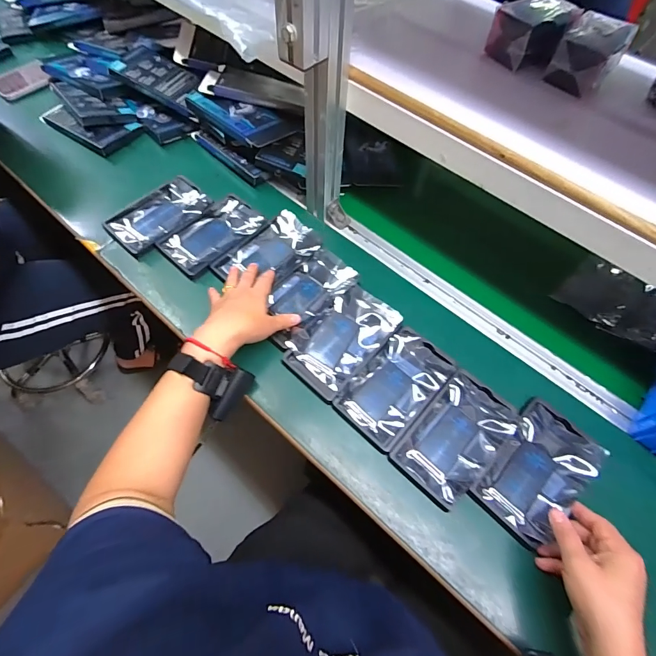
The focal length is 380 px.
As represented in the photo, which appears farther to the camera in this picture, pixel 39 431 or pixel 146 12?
pixel 39 431

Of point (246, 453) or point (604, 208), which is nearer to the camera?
point (604, 208)

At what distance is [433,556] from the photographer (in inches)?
16.32

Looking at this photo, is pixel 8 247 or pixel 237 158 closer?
pixel 237 158

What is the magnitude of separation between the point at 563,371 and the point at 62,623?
58.5cm

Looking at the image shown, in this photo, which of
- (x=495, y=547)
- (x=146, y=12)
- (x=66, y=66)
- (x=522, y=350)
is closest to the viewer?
(x=495, y=547)

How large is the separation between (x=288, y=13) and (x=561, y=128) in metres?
0.353

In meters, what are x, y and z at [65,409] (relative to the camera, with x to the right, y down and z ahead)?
(-0.819, 0.254, 1.174)

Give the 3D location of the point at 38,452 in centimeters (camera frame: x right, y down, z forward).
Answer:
(-89.6, 38.6, 116.2)

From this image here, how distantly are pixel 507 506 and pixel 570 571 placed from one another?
0.085m

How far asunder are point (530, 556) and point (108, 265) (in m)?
0.681

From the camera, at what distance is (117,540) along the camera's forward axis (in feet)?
0.870

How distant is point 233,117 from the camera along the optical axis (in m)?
0.635

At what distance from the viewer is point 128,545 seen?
0.263 metres

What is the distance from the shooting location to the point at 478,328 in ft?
1.871

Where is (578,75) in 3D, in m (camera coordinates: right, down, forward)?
(0.292, -0.294, 0.438)

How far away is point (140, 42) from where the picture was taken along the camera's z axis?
74.6 cm

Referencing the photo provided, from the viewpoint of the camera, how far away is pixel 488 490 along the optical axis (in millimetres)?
441

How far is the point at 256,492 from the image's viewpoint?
3.678ft

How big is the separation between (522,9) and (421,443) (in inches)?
22.04

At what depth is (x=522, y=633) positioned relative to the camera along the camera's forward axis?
39.0 centimetres

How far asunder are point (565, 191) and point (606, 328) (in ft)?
0.912

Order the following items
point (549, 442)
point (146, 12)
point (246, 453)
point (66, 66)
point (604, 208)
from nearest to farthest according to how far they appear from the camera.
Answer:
1. point (604, 208)
2. point (549, 442)
3. point (66, 66)
4. point (146, 12)
5. point (246, 453)
